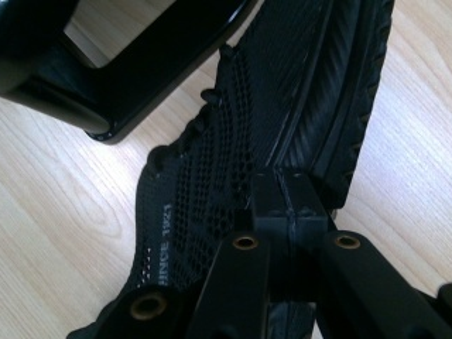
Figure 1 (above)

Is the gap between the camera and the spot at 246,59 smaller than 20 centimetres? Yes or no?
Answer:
yes
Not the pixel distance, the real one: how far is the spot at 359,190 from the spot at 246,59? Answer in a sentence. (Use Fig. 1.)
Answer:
The spot at 359,190 and the spot at 246,59 sit about 11.7 centimetres from each other.
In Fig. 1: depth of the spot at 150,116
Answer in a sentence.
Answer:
In camera coordinates, the spot at 150,116 has a depth of 21.0 centimetres.
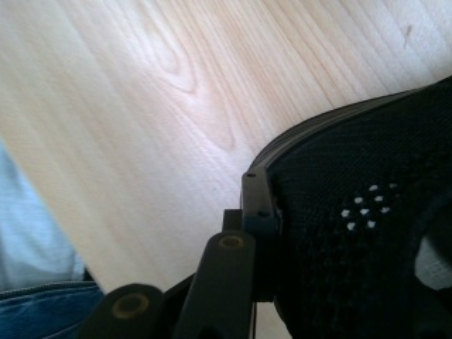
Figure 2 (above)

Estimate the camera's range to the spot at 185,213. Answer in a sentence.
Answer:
The spot at 185,213 lies at roughly 17.7 centimetres from the camera.
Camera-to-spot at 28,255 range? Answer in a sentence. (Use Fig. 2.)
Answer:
The spot at 28,255 is at a depth of 27.3 centimetres.
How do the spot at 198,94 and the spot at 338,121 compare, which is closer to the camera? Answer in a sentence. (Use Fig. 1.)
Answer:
Out of the spot at 198,94 and the spot at 338,121, closest to the camera is the spot at 338,121.
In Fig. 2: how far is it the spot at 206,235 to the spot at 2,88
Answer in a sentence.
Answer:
The vector from the spot at 206,235 to the spot at 2,88 has a length of 14.9 centimetres.
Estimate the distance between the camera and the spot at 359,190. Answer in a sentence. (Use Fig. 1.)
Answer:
Along the camera's viewing axis, the spot at 359,190 is 18.8 centimetres out.
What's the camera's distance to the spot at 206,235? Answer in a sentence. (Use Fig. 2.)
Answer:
From where the picture was taken, the spot at 206,235 is about 17.6 centimetres away.
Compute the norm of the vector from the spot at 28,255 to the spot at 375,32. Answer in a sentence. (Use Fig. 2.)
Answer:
Taking depth into account, the spot at 28,255 and the spot at 375,32 are 30.5 centimetres apart.
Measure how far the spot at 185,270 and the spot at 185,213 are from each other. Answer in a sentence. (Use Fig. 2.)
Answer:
The straight-line distance between the spot at 185,270 and the spot at 185,213 is 3.4 centimetres.
